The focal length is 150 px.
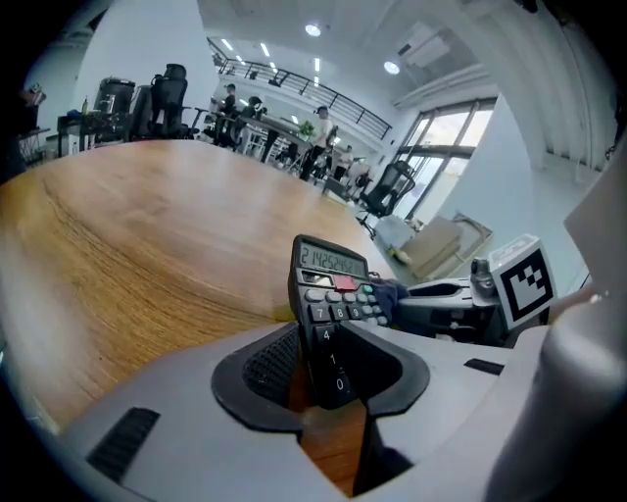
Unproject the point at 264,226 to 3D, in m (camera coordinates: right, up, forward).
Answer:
(-0.092, 0.037, 0.243)

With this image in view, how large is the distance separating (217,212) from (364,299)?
24.6 centimetres

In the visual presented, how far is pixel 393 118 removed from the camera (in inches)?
150.84

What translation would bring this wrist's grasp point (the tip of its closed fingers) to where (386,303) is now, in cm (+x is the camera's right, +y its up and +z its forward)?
(7.0, -0.9, 4.5)

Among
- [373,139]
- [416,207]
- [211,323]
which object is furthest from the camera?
[373,139]

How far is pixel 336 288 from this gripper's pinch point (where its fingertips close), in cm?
3.2

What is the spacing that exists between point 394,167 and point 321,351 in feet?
7.472

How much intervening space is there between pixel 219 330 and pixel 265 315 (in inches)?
1.57

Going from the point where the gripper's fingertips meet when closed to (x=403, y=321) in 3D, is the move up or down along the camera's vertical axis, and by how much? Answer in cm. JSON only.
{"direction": "down", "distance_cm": 3.6}

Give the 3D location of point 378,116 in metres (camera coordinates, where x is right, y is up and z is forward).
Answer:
(2.073, 4.545, 3.852)

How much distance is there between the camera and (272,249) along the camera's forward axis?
0.204 m

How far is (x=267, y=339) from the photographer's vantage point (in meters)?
0.077

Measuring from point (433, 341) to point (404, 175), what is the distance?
2.290 meters

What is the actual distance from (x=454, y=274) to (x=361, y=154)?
15.750 feet

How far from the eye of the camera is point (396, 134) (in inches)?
157.77

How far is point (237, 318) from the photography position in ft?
0.345

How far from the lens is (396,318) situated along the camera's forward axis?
16.2 cm

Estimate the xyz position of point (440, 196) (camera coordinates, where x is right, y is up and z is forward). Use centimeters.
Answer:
(267.3, 114.4, 260.3)

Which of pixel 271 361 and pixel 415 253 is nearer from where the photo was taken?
pixel 271 361

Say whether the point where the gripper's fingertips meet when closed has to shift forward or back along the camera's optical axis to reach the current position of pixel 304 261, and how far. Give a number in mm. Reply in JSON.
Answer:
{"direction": "forward", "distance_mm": 26}

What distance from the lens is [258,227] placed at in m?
0.230

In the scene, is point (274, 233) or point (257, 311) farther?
point (274, 233)

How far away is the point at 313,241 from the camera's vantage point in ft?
0.482

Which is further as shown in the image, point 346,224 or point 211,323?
point 346,224

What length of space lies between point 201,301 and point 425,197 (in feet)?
13.509

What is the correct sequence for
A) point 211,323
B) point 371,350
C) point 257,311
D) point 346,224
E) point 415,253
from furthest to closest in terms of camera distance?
1. point 415,253
2. point 346,224
3. point 257,311
4. point 211,323
5. point 371,350

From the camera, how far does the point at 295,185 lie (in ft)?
2.063
